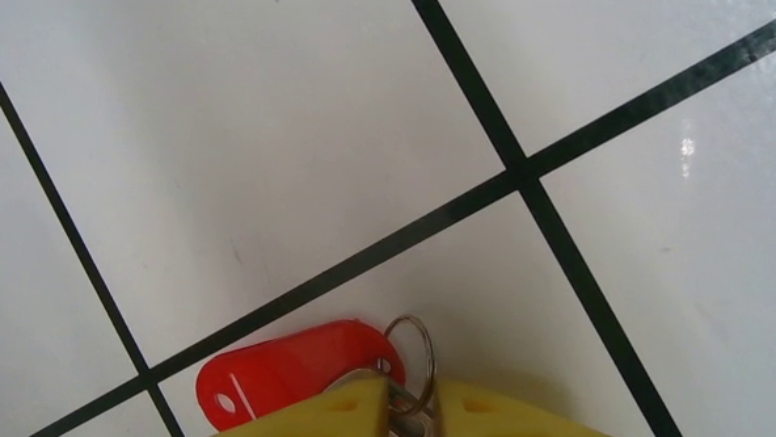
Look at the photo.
**Range to the red-headed metal key, in centimeters?**
10.3 cm.

**gripper to the red-headed metal key: go left or go right?**
Left.

